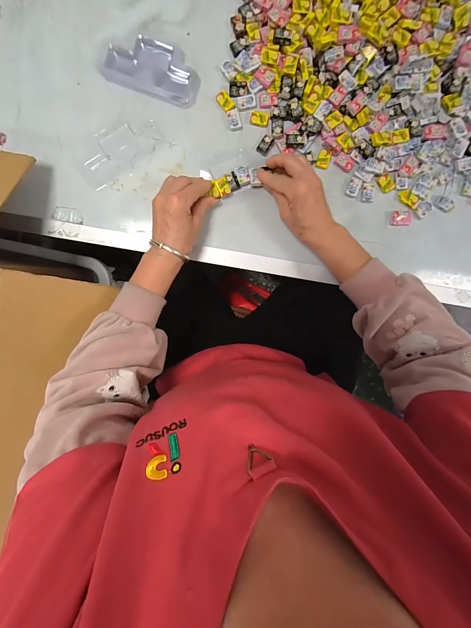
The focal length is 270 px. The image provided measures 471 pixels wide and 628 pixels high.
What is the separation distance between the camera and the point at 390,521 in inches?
7.64

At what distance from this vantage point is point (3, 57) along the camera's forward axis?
35.5cm

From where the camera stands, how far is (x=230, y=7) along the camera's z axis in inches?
13.92

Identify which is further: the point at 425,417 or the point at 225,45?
the point at 225,45

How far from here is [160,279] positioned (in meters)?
0.35

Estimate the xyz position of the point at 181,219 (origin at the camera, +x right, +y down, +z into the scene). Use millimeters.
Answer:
(-68, -121, 330)

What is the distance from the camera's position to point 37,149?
373 millimetres

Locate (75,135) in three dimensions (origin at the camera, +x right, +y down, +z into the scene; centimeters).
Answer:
(-23.8, -26.8, 37.4)

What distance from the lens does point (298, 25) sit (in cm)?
34.2

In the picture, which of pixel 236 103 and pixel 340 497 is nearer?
pixel 340 497

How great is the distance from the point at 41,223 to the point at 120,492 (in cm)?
38.8

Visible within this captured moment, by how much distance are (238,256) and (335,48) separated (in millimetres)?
313

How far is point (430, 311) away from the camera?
32.8 centimetres

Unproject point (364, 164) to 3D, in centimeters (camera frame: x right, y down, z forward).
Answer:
(18.4, -21.9, 38.4)

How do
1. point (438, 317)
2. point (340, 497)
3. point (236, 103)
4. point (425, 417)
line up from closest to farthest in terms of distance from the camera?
point (340, 497) < point (425, 417) < point (438, 317) < point (236, 103)

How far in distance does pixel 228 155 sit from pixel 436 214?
1.050 ft

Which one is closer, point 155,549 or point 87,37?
point 155,549

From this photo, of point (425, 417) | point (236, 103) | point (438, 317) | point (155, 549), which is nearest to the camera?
point (155, 549)

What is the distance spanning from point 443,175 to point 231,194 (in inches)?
12.18

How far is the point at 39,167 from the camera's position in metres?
0.37

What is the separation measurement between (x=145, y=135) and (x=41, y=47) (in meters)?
0.19

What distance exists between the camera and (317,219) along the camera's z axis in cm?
35.1

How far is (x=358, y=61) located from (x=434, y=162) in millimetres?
178
